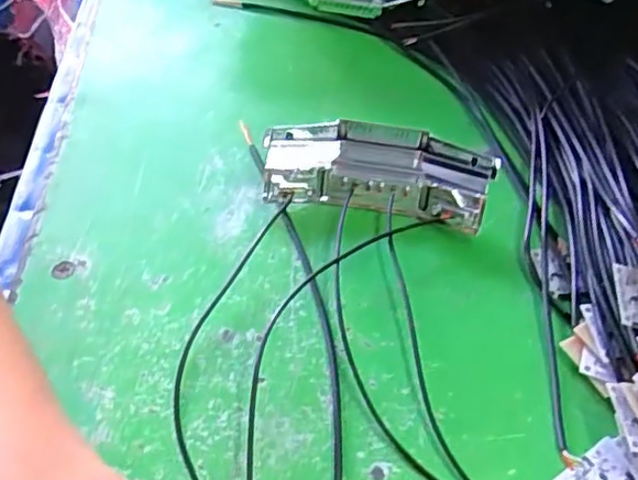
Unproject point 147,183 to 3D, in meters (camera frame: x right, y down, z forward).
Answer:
(-0.081, -0.027, 0.319)

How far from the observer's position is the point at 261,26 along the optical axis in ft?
1.317

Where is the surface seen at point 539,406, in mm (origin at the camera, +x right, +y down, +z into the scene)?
(80, 60, 243)

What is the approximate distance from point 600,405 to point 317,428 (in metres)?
0.103

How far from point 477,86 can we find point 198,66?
15.6cm

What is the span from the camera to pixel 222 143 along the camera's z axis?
0.334 m

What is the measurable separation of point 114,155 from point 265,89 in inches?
3.44

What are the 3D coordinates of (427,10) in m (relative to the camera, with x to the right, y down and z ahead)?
(0.061, -0.128, 0.376)

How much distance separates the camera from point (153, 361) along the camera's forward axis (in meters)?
0.255

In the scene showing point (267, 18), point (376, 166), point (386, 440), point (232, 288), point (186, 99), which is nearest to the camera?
point (386, 440)

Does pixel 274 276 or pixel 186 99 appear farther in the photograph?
pixel 186 99

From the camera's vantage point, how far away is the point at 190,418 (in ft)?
0.785

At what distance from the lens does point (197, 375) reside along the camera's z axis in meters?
0.251

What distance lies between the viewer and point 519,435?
237 mm

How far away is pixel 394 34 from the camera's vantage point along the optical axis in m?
0.376

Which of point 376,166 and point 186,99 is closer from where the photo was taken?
point 376,166

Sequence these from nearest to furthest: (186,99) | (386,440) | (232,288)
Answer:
(386,440) → (232,288) → (186,99)

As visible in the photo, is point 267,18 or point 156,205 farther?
point 267,18

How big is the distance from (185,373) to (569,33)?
0.932 feet

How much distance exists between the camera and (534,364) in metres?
0.254

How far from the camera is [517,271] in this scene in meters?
0.281

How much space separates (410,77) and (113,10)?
0.623 ft

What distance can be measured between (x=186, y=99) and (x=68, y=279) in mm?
124
